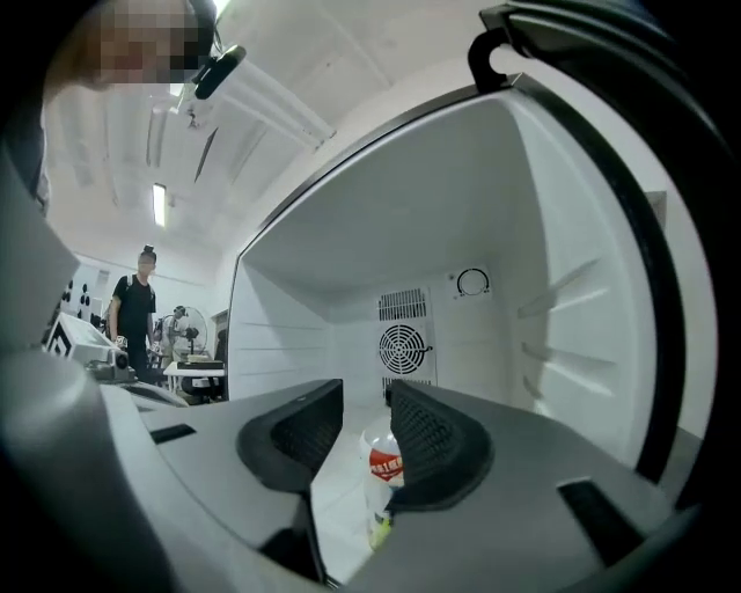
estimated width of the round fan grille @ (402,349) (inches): 3.2
